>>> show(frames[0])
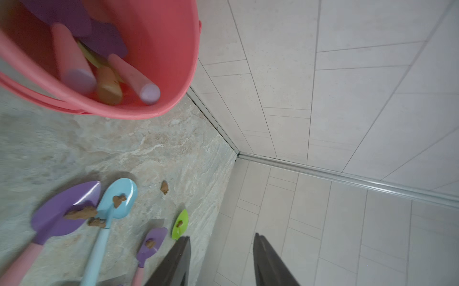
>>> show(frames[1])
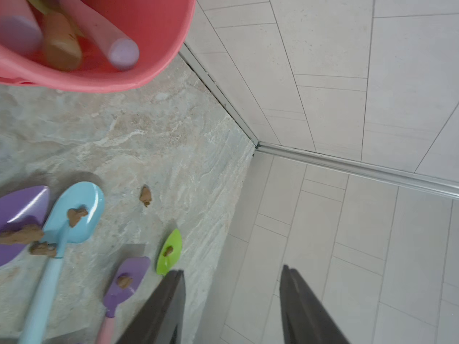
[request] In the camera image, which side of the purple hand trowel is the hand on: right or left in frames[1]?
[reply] Right.
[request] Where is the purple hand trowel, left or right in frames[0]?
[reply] Left.
